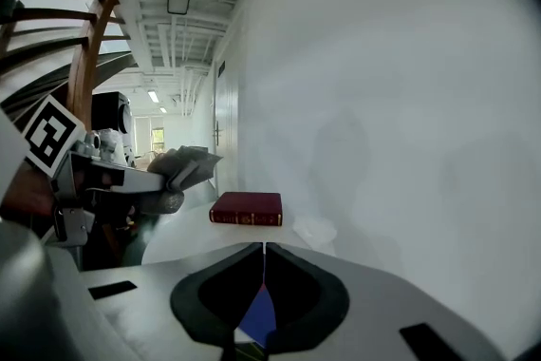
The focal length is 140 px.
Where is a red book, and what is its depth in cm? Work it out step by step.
Pixel: (238, 208)
Opposite edges: (212, 207), (281, 209)
Size in the image = sqrt((281 - 212)^2 + (209 - 207)^2) = 69 px
Real size ≈ 21.8 cm
Depth = focal length * real size / size in the image = 140 * 21.8 / 69 = 44.2 cm
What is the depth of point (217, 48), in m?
1.686
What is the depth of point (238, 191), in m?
1.301
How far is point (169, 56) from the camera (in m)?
1.818
